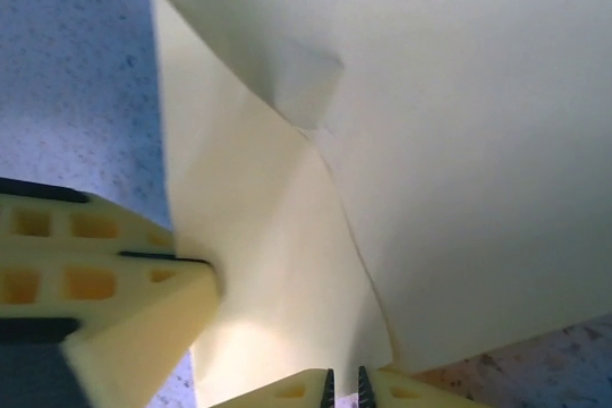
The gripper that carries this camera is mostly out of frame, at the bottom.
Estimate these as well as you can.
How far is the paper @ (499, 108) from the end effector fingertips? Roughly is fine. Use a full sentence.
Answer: The straight-line distance between the gripper tips and the paper @ (499, 108) is 6 centimeters.
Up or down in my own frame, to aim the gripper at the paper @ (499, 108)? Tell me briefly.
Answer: You'd move up.
